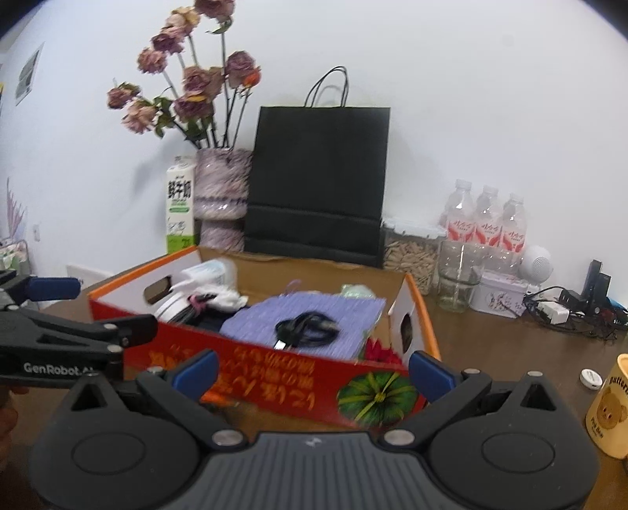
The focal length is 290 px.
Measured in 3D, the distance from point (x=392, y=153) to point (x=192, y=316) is 49.3 cm.
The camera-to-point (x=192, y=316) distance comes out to 27.4 cm.
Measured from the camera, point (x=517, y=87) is 41.0 cm away.
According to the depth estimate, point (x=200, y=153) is 51.9 cm from the camera.
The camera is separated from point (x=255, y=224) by 54.6 cm.
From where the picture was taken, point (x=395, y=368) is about 18.5 cm away.
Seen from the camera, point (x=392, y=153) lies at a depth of 54.5 cm.
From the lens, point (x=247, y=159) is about 54.0 cm away.
